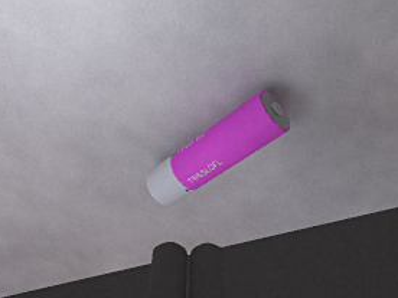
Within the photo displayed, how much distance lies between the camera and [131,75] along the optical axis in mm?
179

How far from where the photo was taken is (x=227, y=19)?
0.159m

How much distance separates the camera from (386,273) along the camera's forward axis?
132.6 centimetres

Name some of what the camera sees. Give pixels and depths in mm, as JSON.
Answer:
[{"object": "battery", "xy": [218, 149], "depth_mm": 173}]

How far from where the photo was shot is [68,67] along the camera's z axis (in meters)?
0.181

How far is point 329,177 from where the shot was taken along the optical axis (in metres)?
0.195

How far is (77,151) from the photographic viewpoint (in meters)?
0.208

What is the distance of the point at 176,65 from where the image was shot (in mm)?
173

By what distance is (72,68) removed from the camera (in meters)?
0.181
